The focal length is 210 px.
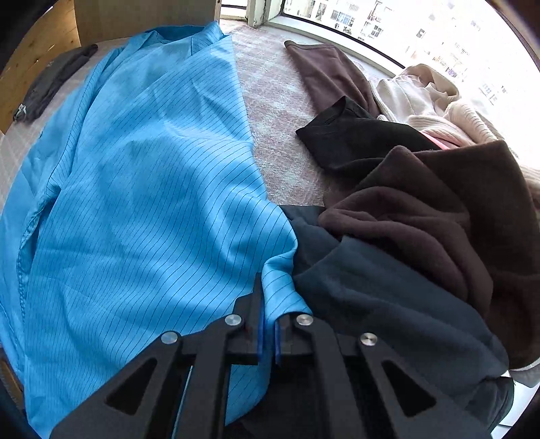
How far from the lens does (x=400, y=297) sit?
76mm

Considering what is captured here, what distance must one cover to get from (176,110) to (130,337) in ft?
0.698

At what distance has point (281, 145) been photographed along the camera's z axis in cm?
19.8

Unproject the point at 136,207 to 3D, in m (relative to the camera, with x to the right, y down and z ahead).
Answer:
(-0.113, -0.016, 0.148)

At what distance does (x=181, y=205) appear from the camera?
0.474 feet

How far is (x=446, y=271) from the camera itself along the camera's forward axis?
0.070m

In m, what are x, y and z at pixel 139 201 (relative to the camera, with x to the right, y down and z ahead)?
(-0.110, -0.021, 0.149)

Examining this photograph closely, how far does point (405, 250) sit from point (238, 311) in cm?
8.4

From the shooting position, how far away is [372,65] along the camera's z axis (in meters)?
0.274

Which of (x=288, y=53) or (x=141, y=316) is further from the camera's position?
(x=288, y=53)

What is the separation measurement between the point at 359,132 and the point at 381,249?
0.127 m

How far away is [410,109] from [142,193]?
0.344 metres

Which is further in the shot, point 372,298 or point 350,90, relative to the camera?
point 350,90

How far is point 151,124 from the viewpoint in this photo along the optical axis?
0.164m

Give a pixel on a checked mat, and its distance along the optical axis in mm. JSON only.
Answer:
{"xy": [280, 111], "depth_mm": 211}

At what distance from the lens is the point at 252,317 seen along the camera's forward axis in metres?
0.083

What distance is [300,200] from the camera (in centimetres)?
18.4

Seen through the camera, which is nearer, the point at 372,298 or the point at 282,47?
the point at 372,298
